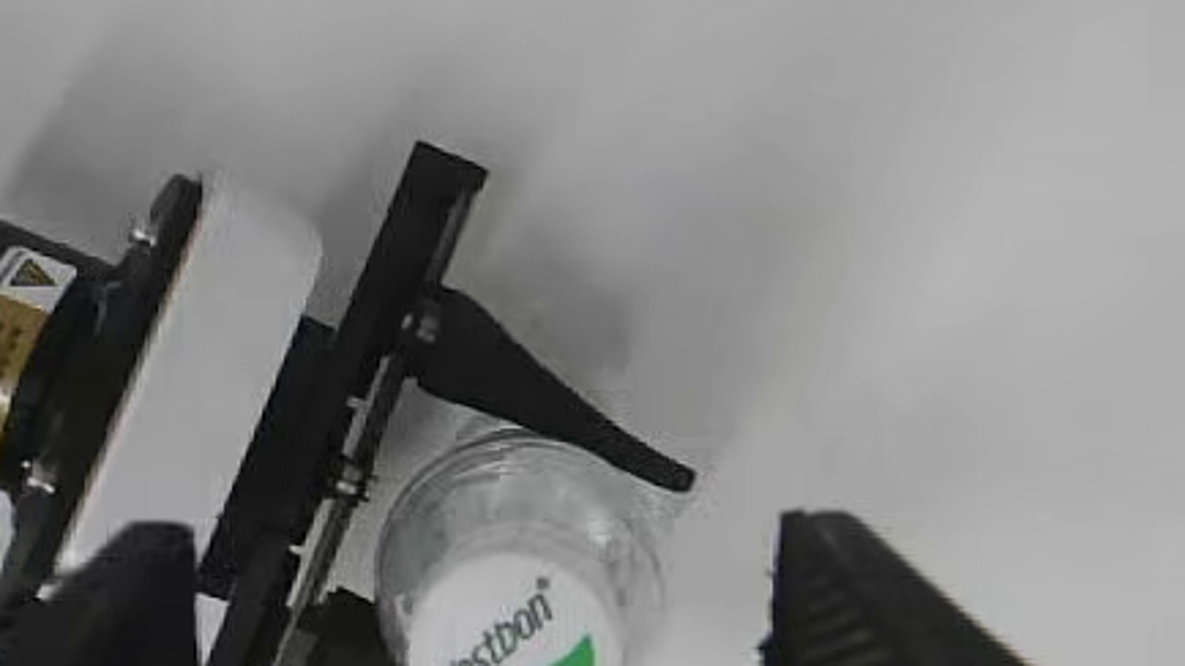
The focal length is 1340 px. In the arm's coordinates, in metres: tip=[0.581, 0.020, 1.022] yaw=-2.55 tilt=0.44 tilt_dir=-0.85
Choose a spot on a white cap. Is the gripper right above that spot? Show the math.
White cap: pixel (514, 634)
Where the gripper would land: (522, 467)
Error right in the image ~ 0.000 m
Error up in the image ~ -0.019 m
Image right, in the arm's axes = (cos(yaw), sin(yaw)) = (cos(-2.55), sin(-2.55)) = (-0.830, -0.558)
Image up, in the arm's axes = (-sin(yaw), cos(yaw)) = (0.558, -0.830)
Move = error right * image right + error up * image up = 0.000 * (-0.830, -0.558) + (-0.019) * (0.558, -0.830) = (-0.011, 0.016) m
New position = tip + move = (0.581, 0.020) + (-0.011, 0.016) = (0.570, 0.036) m
Length of the move = sqrt((-0.011)**2 + 0.016**2) = 0.019 m
Lined up (within 0.02 m)? 0.019 < 0.02, so yes
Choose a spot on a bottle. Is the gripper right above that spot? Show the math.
Bottle: pixel (520, 580)
Where the gripper would land: (522, 467)
Error right in the image ~ 0.001 m
Error up in the image ~ -0.011 m
Image right, in the arm's axes = (cos(yaw), sin(yaw)) = (cos(-2.55), sin(-2.55)) = (-0.830, -0.558)
Image up, in the arm's axes = (-sin(yaw), cos(yaw)) = (0.558, -0.830)
Move = error right * image right + error up * image up = 0.001 * (-0.830, -0.558) + (-0.011) * (0.558, -0.830) = (-0.007, 0.009) m
New position = tip + move = (0.581, 0.020) + (-0.007, 0.009) = (0.574, 0.029) m
Length of the move = sqrt((-0.007)**2 + 0.009**2) = 0.011 m
Lined up (within 0.02 m)? 0.011 < 0.02, so yes
